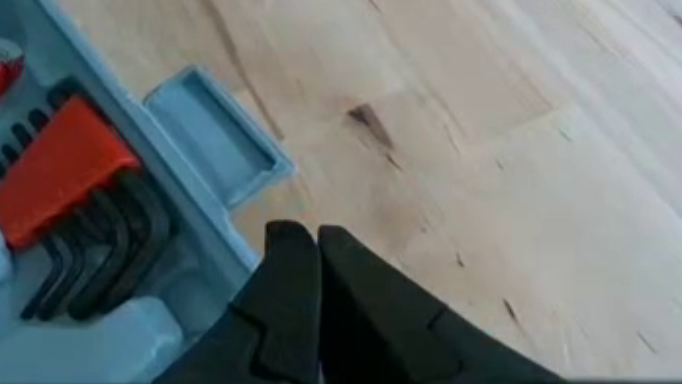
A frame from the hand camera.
which one is more distant point (475, 114) or the red holder @ (69, 196)
point (475, 114)
which one is more distant point (142, 2) or point (322, 202)
point (142, 2)
Not the pixel distance, the real one: how far is point (475, 114) from the red holder @ (69, 196), in millimetres?
118
Say the depth of point (318, 38). Use millimetres.
203
Tell me the distance between the camera and point (357, 183). Use millimetres.
179
